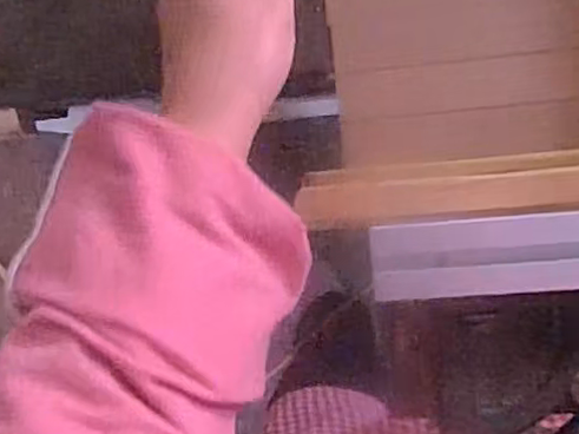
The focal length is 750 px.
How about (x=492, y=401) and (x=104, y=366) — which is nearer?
(x=104, y=366)

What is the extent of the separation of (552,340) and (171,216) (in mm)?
240

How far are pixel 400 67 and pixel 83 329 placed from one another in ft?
0.796

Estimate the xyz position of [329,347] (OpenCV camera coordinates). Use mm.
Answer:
(22, 74, 430)

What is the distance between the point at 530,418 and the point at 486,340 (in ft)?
0.160

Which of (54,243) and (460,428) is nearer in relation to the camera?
(54,243)

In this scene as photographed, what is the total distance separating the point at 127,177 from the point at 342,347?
19.3 cm

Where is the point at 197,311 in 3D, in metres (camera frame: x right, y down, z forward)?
(-0.036, 0.036, 0.289)

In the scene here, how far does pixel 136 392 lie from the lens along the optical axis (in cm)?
26.9

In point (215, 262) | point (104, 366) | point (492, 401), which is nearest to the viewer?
point (104, 366)

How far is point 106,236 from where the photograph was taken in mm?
284

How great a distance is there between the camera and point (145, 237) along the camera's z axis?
0.279 m

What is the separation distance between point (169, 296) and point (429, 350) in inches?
7.79

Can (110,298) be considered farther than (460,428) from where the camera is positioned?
No

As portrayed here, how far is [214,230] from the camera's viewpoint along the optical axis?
0.967ft

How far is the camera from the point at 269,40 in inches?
12.96

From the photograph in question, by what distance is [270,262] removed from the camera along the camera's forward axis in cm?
31.5

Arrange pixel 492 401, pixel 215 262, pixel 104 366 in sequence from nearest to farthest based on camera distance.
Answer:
1. pixel 104 366
2. pixel 215 262
3. pixel 492 401

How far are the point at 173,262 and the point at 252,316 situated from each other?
4.4cm

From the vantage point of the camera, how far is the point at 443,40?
1.399 feet

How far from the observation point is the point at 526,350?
420mm

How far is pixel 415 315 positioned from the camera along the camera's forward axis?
1.399ft

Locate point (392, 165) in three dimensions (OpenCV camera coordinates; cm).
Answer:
(5.6, -2.8, 41.5)
